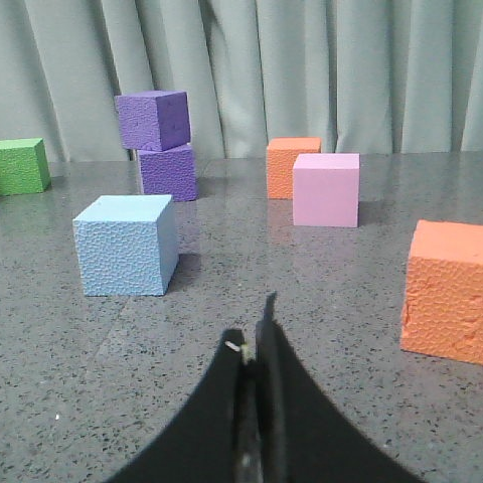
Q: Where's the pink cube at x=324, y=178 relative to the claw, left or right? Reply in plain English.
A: Right, no doubt.
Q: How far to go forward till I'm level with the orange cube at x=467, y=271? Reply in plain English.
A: About 138 millimetres, forward only.
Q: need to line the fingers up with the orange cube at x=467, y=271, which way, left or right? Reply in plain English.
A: The answer is right.
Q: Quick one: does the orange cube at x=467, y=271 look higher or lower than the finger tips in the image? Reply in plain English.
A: In the image, the orange cube at x=467, y=271 appears higher than the finger tips.
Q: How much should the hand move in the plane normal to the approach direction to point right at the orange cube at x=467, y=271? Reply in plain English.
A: Go 112 millimetres right and 40 millimetres down.
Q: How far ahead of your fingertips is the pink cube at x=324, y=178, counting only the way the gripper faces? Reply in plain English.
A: Around 353 millimetres forward.
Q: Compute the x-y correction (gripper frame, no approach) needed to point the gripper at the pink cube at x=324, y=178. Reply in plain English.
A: It's 69 millimetres right and 47 millimetres down in the gripper's frame.
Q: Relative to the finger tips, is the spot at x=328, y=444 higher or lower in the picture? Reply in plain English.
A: The spot at x=328, y=444 is lower in the picture.
